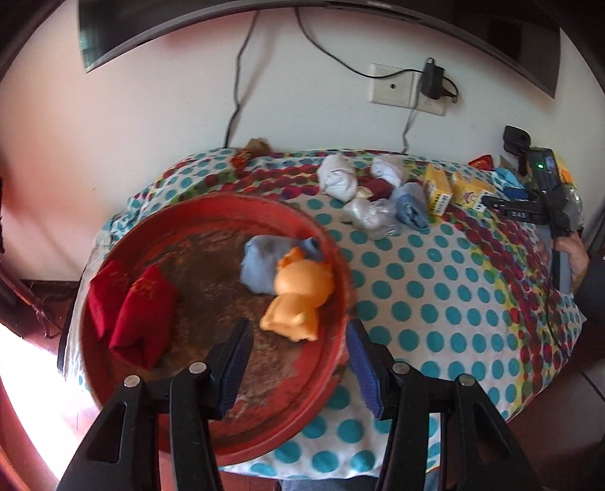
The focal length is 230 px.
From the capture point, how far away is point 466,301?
228 millimetres

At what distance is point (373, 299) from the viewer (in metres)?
0.24

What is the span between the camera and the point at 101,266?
8.88 inches

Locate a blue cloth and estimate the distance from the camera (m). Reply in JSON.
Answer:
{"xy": [260, 265], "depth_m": 0.227}

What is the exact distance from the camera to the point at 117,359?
0.622ft

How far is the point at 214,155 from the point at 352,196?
28.1 centimetres

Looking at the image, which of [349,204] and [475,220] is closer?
[349,204]

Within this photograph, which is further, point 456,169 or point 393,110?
point 456,169

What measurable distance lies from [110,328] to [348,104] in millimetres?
503

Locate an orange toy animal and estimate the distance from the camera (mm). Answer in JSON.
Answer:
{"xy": [299, 298], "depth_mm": 189}

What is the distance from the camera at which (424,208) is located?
0.28 meters

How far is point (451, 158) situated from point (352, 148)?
0.845 ft

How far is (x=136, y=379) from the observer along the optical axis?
2.45 inches

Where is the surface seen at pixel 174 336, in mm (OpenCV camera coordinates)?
(-132, 81, 213)

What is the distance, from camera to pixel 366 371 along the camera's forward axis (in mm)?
80

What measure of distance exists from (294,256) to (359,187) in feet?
0.55

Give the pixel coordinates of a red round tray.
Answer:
(332, 362)

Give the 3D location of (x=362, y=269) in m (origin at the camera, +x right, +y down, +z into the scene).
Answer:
(0.074, 0.010, 0.262)

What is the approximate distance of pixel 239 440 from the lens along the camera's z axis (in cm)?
15.1

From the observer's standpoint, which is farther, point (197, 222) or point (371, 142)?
point (371, 142)
